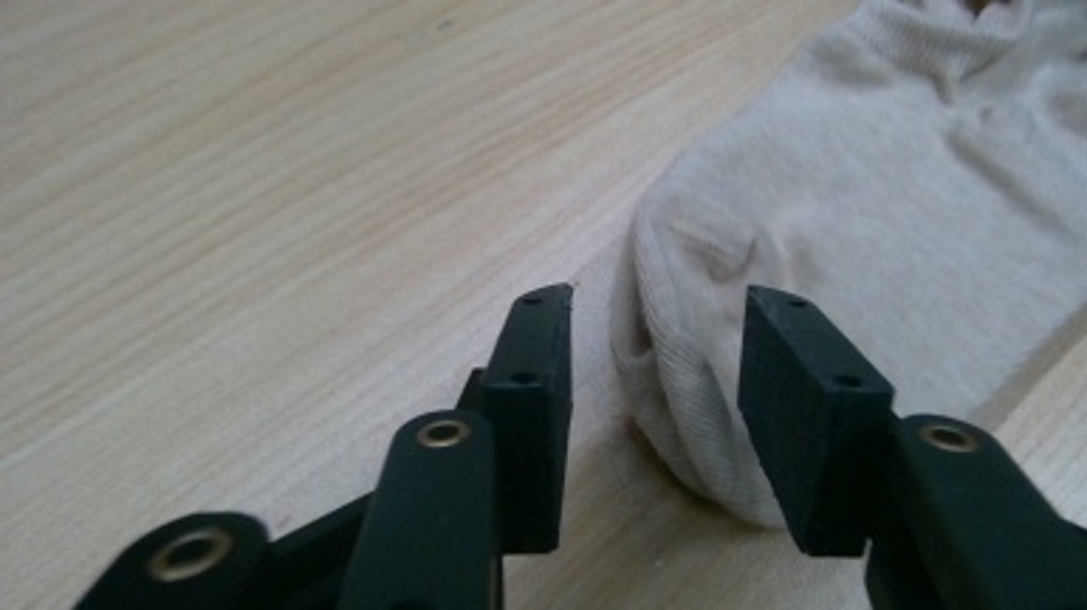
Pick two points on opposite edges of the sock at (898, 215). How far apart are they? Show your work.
Physical span ≈ 9.3 cm
Endpoints: (769, 86), (1034, 351)
Apparent span = √((1034 − 769)² + (351 − 86)²) = 375 px
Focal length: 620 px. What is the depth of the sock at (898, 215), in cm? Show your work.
Depth = focal length × physical span ÷ apparent span = 620 × 9.3 ÷ 375 = 15.4 cm
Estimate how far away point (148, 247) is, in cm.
15.1
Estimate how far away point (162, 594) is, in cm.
5.1
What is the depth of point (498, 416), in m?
0.075
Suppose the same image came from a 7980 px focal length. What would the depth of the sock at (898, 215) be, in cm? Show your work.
Depth = focal length × physical span ÷ apparent span = 7980 × 9.3 ÷ 375 = 197.9 cm
